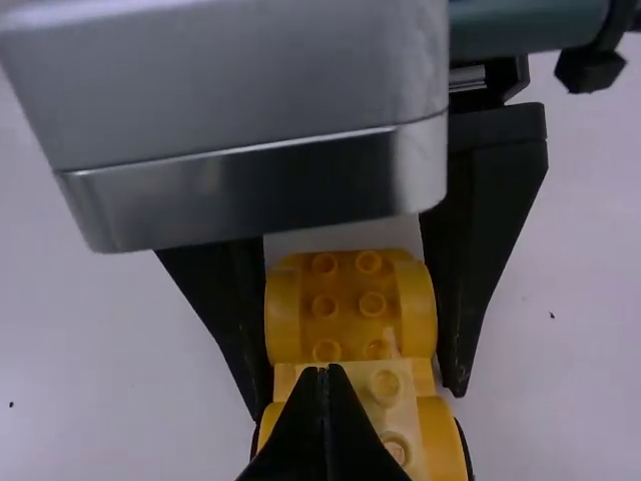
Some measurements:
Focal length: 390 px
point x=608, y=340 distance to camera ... 15 centimeters
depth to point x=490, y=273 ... 11 centimeters
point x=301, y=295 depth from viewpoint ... 13 centimeters
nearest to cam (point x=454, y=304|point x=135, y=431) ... point x=454, y=304
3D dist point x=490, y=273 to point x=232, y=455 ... 10 centimeters
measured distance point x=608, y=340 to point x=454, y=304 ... 8 centimeters
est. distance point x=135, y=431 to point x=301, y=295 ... 8 centimeters
